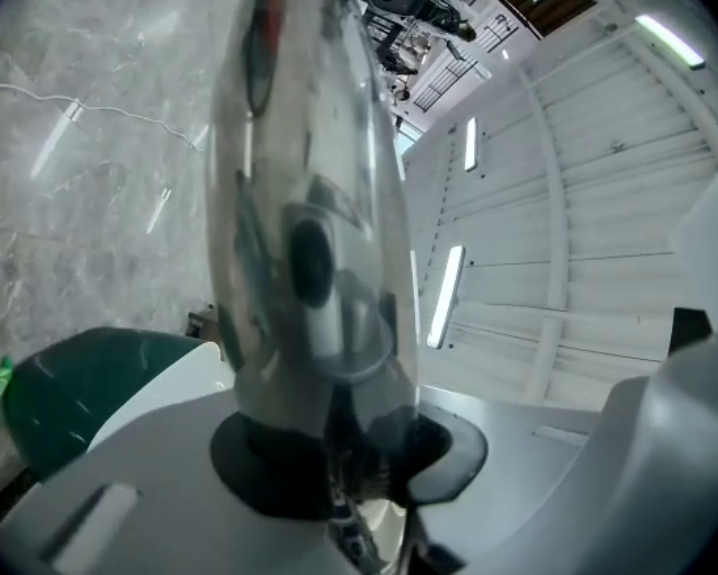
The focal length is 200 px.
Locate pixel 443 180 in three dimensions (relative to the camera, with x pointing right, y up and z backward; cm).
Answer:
(164.3, 204.1, -336.5)

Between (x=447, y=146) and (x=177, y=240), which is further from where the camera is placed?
(x=447, y=146)

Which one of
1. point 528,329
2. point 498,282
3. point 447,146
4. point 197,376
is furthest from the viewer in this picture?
point 447,146

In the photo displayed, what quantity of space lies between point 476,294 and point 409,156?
489.0 cm

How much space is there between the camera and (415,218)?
3.927m

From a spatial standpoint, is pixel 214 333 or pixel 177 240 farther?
pixel 214 333

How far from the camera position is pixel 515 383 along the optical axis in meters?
1.423

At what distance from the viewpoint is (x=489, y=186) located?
2338 mm

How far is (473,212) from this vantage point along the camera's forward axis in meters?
2.513

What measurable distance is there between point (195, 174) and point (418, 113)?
7.592 meters

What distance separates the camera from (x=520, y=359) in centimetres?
146.0

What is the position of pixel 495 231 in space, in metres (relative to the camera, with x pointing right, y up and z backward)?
(1.671, 0.666, -2.108)

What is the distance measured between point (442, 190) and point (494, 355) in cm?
296.4

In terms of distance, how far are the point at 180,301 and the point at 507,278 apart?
3420 millimetres

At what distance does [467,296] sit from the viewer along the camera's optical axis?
7.383 feet

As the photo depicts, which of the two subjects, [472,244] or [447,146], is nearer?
[472,244]

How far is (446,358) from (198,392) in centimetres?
244.5

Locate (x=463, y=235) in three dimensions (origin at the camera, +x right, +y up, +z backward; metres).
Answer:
(1.488, 0.733, -2.606)

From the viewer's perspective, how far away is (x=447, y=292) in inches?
83.96

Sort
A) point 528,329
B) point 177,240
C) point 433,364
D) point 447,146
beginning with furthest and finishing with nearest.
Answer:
point 447,146 → point 433,364 → point 528,329 → point 177,240

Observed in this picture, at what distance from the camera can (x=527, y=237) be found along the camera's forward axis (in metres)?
1.712

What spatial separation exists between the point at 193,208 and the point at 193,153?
49.4cm

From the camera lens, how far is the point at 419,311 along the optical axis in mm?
2958
